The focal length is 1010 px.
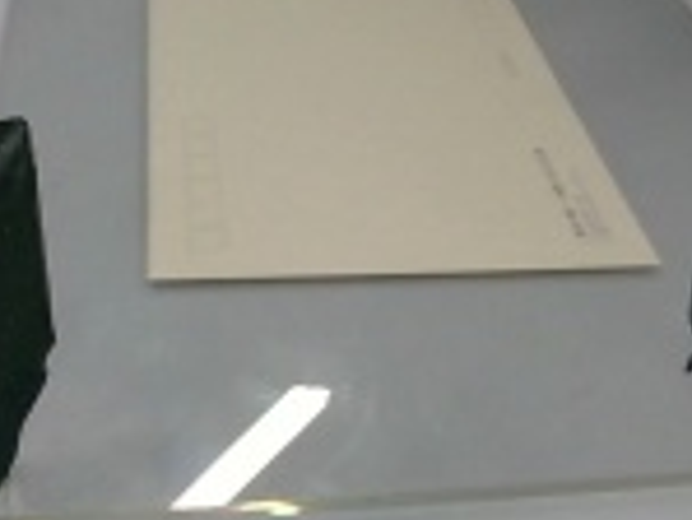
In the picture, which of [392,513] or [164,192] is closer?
[392,513]

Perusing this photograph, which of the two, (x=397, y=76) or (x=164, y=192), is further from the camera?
(x=397, y=76)

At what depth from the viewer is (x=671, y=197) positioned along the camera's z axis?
0.294m

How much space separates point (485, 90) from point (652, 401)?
0.132 metres

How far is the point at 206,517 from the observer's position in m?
0.199

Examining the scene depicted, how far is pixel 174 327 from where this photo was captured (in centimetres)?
23.6

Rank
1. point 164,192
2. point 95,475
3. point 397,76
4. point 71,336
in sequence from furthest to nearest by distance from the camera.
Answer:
point 397,76 → point 164,192 → point 71,336 → point 95,475

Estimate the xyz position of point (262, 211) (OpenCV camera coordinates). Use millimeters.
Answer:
(-22, -13, 269)

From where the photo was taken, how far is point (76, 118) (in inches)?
11.62

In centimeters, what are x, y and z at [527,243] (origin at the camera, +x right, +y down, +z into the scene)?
(4.8, -0.5, 27.0)

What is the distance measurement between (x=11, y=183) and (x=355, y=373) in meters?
0.145

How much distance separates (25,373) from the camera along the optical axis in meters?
0.096

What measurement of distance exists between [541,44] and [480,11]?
0.028 meters

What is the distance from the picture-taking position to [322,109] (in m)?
0.310

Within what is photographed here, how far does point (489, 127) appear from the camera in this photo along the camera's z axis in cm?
31.1

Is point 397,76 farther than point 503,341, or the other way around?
point 397,76

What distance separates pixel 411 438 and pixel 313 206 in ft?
0.263

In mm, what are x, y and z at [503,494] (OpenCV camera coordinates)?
(32, 48, 210)

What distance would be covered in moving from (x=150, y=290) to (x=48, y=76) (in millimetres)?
104

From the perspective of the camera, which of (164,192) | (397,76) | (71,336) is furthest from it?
(397,76)

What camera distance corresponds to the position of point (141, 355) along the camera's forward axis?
229mm

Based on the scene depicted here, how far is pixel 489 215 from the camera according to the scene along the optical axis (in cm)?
27.8

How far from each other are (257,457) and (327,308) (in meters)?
0.047
